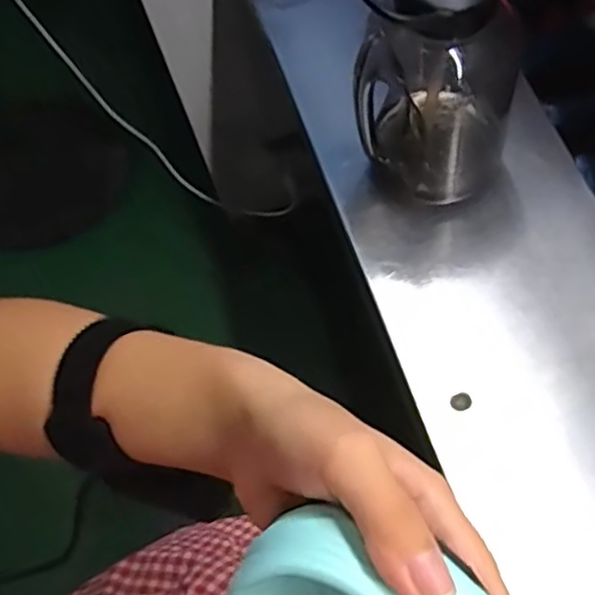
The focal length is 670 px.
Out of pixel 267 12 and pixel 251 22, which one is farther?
pixel 251 22

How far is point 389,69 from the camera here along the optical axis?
1.872ft

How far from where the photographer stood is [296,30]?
80.0 centimetres

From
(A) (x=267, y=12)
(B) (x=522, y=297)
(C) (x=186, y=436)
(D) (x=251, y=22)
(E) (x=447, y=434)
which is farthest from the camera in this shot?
(D) (x=251, y=22)

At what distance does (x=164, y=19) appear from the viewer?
3.622 ft

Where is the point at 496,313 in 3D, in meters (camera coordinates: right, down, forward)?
(0.181, 0.015, 0.591)

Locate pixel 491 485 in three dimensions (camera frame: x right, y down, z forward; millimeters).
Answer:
(156, 151, 511)

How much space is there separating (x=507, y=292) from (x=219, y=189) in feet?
2.868

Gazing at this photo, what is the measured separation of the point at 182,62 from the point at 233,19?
12.4cm

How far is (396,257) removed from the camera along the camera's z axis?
630mm

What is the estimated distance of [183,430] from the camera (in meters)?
0.284

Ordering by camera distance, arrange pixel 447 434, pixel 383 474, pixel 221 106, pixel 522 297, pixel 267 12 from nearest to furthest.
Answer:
pixel 383 474 → pixel 447 434 → pixel 522 297 → pixel 267 12 → pixel 221 106

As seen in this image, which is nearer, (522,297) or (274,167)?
(522,297)

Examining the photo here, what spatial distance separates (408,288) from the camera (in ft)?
2.009

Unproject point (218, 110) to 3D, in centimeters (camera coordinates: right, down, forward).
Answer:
(-12.8, -31.7, 124.1)

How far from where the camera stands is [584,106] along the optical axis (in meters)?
0.793

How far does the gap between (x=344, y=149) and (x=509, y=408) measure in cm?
31.8

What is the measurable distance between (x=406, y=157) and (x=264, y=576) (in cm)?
53.4

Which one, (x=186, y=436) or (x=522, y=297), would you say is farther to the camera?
(x=522, y=297)

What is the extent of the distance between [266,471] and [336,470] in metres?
0.050

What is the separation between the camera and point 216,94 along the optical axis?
3.997 ft

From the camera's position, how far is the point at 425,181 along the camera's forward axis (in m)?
0.635

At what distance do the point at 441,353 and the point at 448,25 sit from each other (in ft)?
0.836
